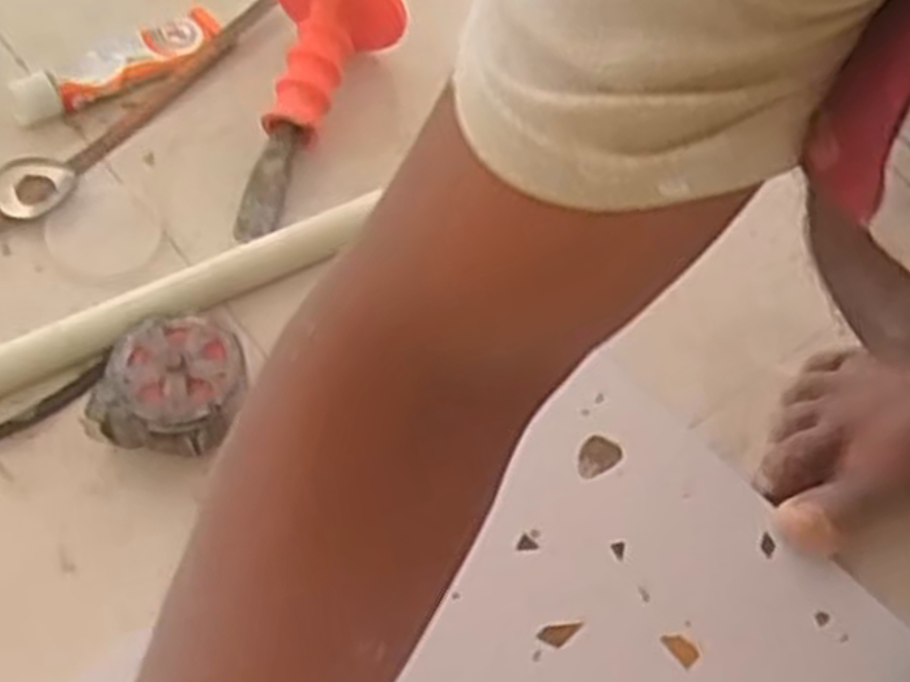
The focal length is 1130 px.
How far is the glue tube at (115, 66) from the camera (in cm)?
65.9
